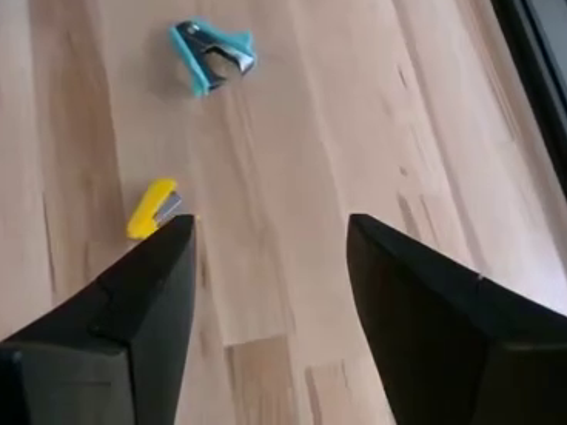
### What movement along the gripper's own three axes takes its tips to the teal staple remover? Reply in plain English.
About 2.4 centimetres left, 0.4 centimetres up and 22.9 centimetres forward.

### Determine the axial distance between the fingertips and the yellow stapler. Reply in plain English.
Around 15.3 centimetres forward.

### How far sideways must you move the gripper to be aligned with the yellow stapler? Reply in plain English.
Estimate: 5.5 centimetres left.

